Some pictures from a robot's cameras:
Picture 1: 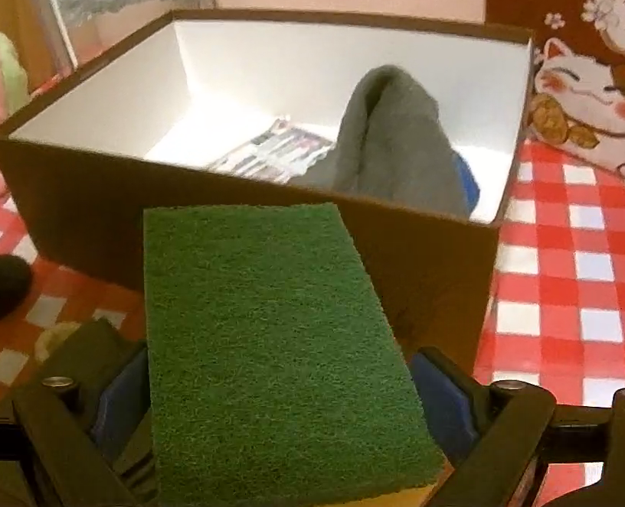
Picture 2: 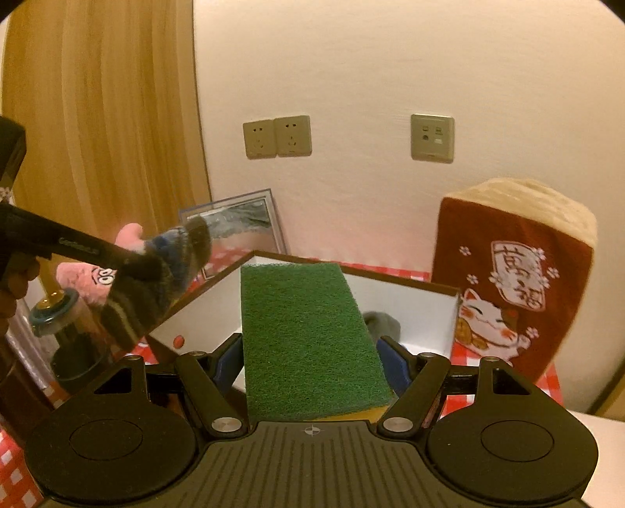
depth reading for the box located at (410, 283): 37.7 centimetres
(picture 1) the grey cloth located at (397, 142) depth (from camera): 37.9 centimetres
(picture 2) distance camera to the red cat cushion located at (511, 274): 30.3 centimetres
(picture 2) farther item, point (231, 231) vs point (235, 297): point (231, 231)
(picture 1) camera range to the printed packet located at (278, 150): 50.3 centimetres
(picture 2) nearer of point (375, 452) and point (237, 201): point (375, 452)
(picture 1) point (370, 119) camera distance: 39.3 centimetres
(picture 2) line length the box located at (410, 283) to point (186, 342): 32.5 centimetres
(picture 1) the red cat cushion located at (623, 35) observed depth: 36.3 centimetres
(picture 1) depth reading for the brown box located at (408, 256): 26.3 centimetres
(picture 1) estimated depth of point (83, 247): 38.1 centimetres
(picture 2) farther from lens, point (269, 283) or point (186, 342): point (186, 342)
